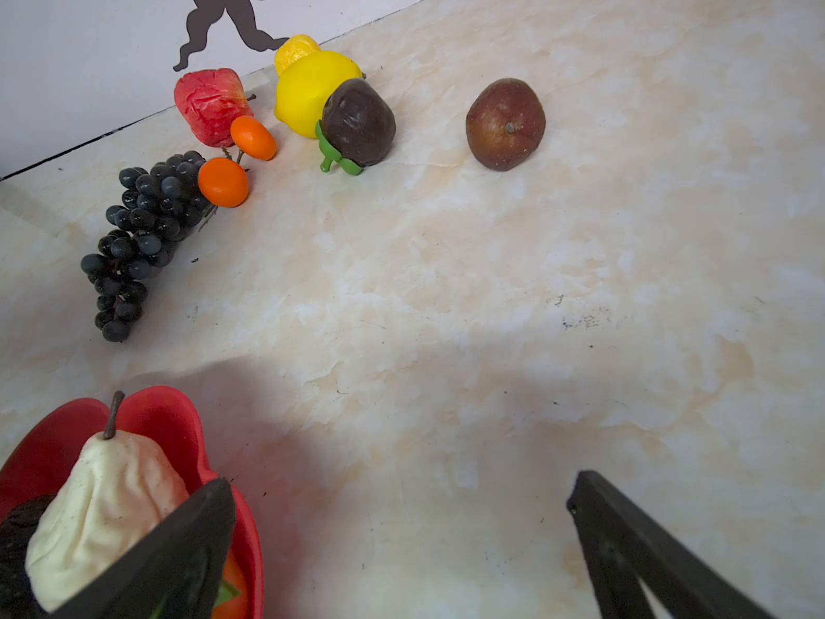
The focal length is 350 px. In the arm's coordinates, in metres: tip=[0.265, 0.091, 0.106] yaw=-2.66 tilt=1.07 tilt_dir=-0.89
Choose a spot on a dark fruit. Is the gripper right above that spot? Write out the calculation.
Dark fruit: pixel (505, 121)
Where the gripper would land: (470, 515)
Error right in the image ≈ 0.051 m
Error up in the image ≈ 0.203 m
Image right, in the arm's axes = (cos(yaw), sin(yaw)) = (cos(-2.66), sin(-2.66)) = (-0.886, -0.463)
Image up, in the arm's axes = (-sin(yaw), cos(yaw)) = (0.463, -0.886)
Move = error right × image right + error up × image up = 0.051 × (-0.886, -0.463) + 0.203 × (0.463, -0.886) = (0.049, -0.203) m
Goal = tip + move = (0.265, 0.091) + (0.049, -0.203) = (0.314, -0.112) m
Distance to move = √(0.049² + (-0.203)²) = 0.209 m
Lined up (within 0.02 m)? 0.209 ≥ 0.02, so no
